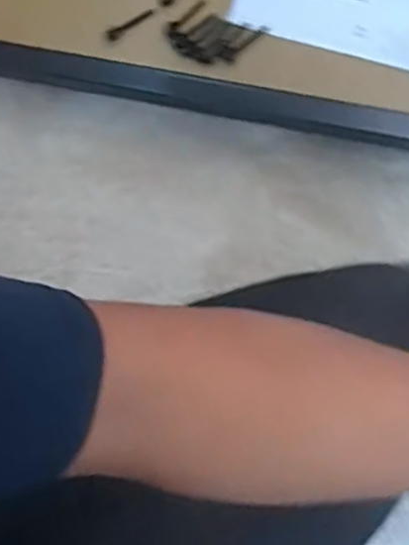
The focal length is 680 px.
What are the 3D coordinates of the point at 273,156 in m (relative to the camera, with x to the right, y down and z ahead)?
(0.068, -0.115, 0.661)

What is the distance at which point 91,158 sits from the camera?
0.660 metres

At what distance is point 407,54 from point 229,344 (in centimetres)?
39.0

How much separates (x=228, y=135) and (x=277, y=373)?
0.354 m

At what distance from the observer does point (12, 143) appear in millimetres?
661

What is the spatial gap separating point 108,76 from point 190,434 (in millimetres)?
379

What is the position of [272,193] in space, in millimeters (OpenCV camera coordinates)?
(66, -78, 659)

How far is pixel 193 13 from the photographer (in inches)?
24.02

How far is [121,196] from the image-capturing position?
0.659m

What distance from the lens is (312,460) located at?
0.355 meters

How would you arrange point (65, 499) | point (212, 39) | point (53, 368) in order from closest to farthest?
1. point (53, 368)
2. point (65, 499)
3. point (212, 39)

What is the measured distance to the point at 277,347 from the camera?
353 millimetres

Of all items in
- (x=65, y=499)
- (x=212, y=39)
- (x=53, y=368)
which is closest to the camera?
(x=53, y=368)

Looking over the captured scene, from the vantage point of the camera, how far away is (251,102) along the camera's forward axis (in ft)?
2.066

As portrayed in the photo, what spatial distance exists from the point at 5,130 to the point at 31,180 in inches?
2.33

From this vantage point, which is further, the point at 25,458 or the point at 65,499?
the point at 65,499

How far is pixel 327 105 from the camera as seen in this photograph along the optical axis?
62.0 centimetres

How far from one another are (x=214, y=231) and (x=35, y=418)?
0.342 meters

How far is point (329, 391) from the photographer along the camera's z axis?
1.143ft

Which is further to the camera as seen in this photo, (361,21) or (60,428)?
(361,21)

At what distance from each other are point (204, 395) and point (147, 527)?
0.622 ft

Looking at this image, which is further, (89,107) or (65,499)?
(89,107)

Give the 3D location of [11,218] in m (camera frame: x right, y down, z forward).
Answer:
(-0.184, -0.053, 0.653)
